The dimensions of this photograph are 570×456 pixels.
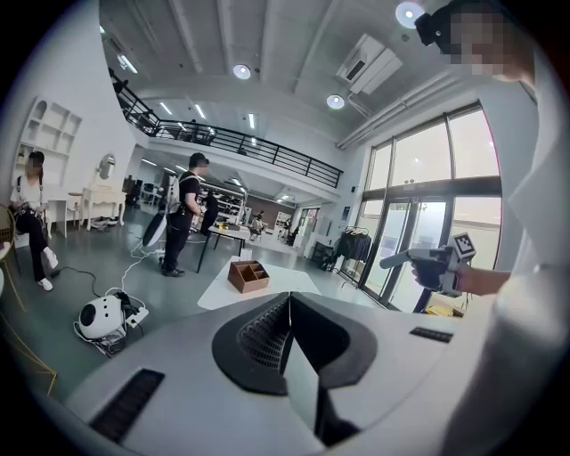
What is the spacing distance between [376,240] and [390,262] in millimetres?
3358

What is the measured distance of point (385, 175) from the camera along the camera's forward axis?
331.4 centimetres

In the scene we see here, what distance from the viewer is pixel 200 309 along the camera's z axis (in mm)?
1196

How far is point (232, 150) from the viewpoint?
14.458 feet

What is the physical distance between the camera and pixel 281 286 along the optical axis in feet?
2.881

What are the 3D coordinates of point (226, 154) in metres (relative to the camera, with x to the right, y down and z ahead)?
(-1.975, -2.384, 3.938)

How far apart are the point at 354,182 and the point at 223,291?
4.670 m

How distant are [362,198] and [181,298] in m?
4.878

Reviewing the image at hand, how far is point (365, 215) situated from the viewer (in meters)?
3.769

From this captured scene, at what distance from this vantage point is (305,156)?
15.008ft

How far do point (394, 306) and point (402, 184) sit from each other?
2.776 meters

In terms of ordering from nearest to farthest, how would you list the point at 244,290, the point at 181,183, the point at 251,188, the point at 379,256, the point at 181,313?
the point at 244,290 < the point at 181,313 < the point at 181,183 < the point at 379,256 < the point at 251,188

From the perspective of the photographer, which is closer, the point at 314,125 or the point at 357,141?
the point at 357,141

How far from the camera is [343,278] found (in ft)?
12.149

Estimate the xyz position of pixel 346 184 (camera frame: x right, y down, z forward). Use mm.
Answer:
(2138, -1504, 4512)

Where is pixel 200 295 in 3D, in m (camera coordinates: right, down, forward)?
(-1.077, 0.867, 1.425)

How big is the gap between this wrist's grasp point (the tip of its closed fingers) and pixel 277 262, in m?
3.729

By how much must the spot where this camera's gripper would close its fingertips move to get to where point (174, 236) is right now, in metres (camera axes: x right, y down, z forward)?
(-1.426, 0.072, 1.305)

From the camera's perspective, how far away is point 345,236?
3.528 m

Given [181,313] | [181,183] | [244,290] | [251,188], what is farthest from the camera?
[251,188]

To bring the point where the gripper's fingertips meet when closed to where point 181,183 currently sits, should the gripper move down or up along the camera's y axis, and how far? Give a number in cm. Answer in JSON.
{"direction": "up", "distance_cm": 57.0}

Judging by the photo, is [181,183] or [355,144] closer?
[181,183]

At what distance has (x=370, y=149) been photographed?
3.854 metres

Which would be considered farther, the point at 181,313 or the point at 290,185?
the point at 290,185

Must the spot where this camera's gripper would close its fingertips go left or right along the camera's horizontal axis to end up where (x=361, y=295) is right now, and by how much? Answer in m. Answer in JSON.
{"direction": "right", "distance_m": 1.765}

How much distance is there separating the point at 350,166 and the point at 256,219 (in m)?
4.526

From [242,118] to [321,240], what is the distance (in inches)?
265.90
